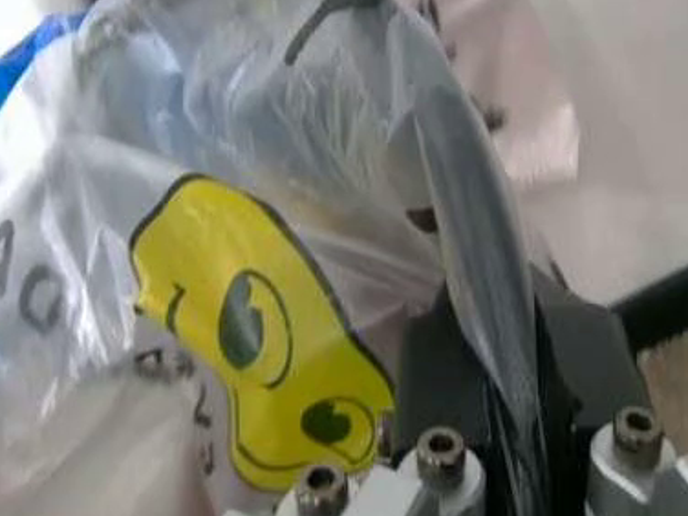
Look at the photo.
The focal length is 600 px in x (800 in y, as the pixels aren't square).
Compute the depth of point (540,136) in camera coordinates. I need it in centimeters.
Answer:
Approx. 37.1 cm
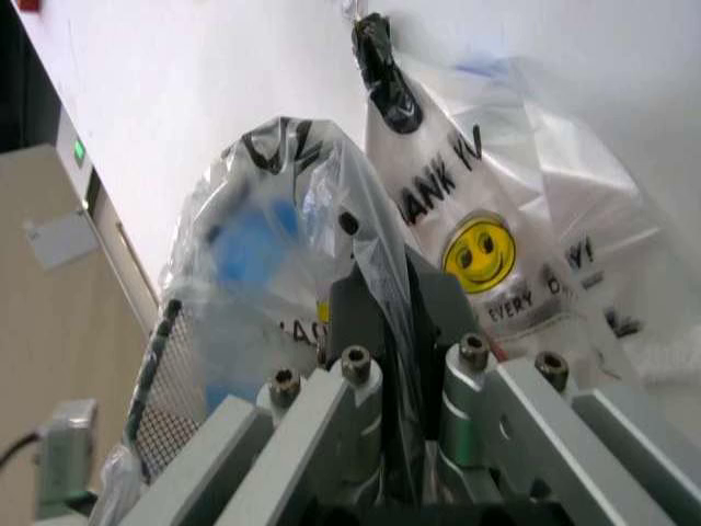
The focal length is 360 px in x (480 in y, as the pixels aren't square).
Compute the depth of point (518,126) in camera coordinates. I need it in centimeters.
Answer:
Approx. 30.9 cm
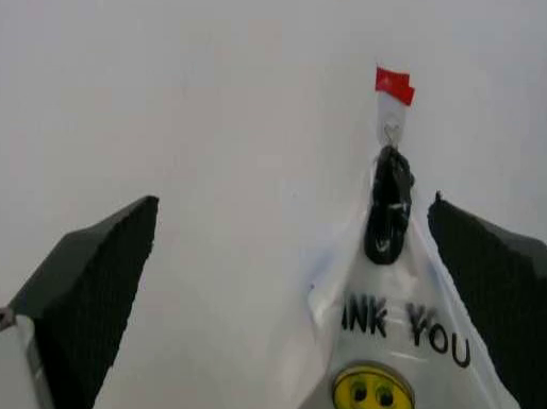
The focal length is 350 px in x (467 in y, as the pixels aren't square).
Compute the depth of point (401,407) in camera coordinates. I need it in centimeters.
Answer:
Approx. 46.5 cm
